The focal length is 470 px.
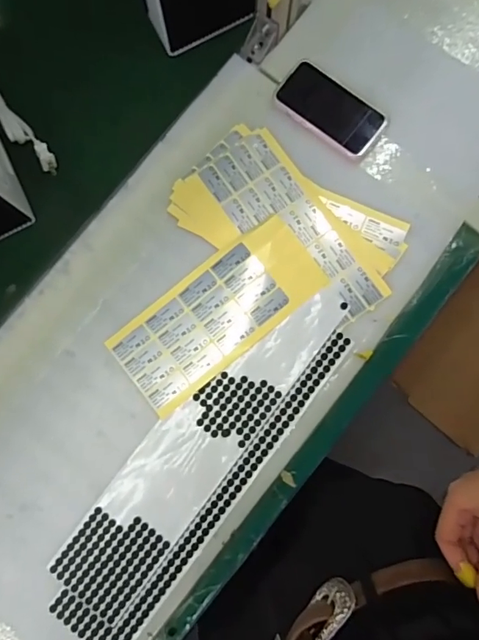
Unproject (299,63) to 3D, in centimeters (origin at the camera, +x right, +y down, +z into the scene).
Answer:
(8.0, -35.0, 64.7)

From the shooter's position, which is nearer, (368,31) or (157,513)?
(157,513)

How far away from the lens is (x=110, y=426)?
1.953ft

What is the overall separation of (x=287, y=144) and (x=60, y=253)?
34.3 centimetres

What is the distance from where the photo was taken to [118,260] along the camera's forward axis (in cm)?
61.4

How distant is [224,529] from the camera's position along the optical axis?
579mm

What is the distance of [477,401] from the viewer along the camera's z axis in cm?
131.1

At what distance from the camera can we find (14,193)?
61.1 centimetres

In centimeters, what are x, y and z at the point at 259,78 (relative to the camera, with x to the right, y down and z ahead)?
(2.5, -33.2, 64.9)

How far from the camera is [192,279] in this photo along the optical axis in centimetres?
61.4

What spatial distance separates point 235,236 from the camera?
61.7 centimetres

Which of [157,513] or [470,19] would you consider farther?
[470,19]

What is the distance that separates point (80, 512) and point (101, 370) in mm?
178

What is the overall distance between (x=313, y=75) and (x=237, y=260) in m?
0.28

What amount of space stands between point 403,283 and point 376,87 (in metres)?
0.27

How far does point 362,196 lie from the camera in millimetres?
643

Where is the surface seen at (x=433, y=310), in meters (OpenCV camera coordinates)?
(0.248, -0.013, 0.619)

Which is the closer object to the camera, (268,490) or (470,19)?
(268,490)

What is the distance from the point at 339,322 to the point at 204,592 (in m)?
0.37

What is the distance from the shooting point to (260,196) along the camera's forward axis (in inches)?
24.75

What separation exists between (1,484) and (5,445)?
4.8 cm
